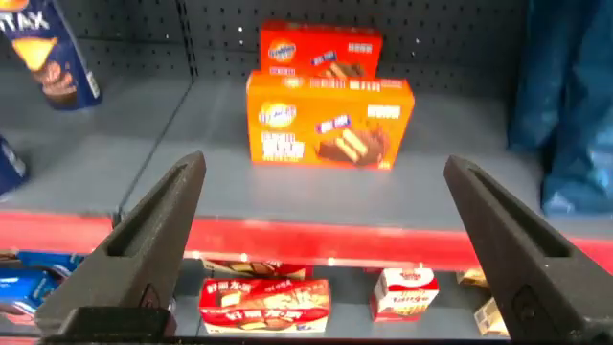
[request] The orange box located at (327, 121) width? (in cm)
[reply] 10.4 cm.
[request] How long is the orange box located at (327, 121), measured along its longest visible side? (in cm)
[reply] 17.7 cm.
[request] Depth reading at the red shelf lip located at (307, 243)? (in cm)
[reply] 33.2 cm.
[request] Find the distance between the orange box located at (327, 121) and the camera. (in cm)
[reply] 35.0 cm.
